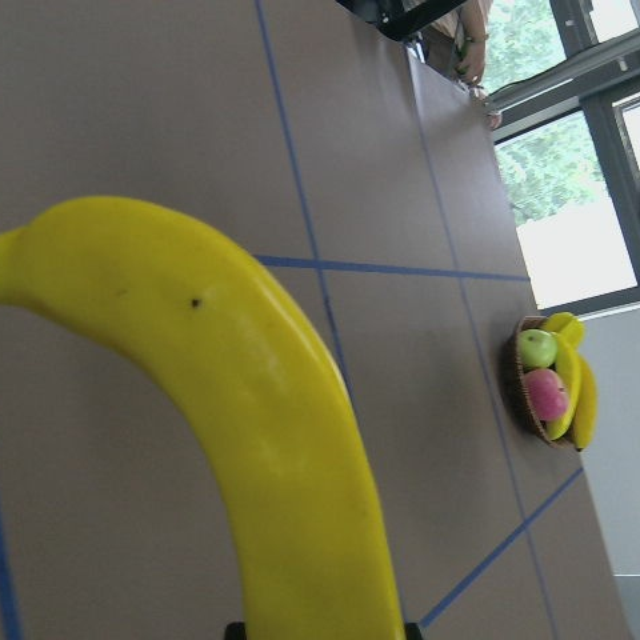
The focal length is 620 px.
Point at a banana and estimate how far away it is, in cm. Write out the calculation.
Location: (134, 274)
Opposite edges: (24, 227), (396, 588)
Span in the image = √((396 - 24)² + (588 - 227)²) = 518 px
Real span ≈ 12.4 cm
Depth = focal length × real span / span in the image = 620 × 12.4 / 518 = 14.8 cm
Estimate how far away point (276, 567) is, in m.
0.128
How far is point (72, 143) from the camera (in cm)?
40.7
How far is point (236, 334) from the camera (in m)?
0.133
